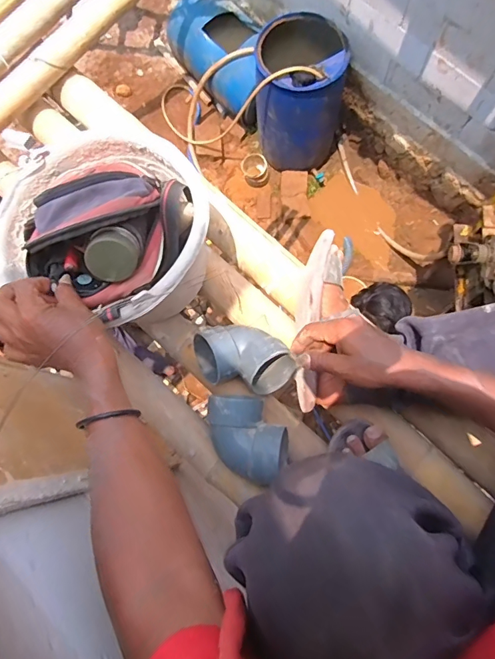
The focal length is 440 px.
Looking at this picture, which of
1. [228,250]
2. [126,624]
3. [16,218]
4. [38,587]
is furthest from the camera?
[228,250]

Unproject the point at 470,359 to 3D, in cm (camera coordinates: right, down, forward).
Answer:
(27.8, 3.7, 54.6)

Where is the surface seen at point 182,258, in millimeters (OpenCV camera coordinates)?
(-78, -87, 533)

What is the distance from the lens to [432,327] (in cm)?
56.8

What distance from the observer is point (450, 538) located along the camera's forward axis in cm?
27.8

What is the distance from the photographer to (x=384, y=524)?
0.230 metres

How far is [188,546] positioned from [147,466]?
0.252ft

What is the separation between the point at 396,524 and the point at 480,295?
206.3cm

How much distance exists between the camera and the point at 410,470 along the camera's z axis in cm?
63.1

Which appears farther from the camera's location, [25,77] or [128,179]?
[25,77]

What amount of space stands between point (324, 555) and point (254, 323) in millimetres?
492

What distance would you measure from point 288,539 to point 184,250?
0.376 m

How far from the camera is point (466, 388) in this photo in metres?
0.417

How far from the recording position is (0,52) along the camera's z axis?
807mm

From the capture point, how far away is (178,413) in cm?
67.8

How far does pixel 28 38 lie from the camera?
0.824m

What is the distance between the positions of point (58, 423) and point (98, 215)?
11.37 inches

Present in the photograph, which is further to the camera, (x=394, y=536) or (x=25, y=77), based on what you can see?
(x=25, y=77)

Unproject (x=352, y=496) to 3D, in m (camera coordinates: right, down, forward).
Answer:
(0.059, 0.093, 0.248)

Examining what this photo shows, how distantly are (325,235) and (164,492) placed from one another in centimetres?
39.2

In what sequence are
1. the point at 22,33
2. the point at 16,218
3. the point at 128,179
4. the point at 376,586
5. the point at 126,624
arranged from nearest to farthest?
the point at 376,586
the point at 126,624
the point at 128,179
the point at 16,218
the point at 22,33

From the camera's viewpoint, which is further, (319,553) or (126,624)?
(126,624)

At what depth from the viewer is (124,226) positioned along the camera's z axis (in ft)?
1.632
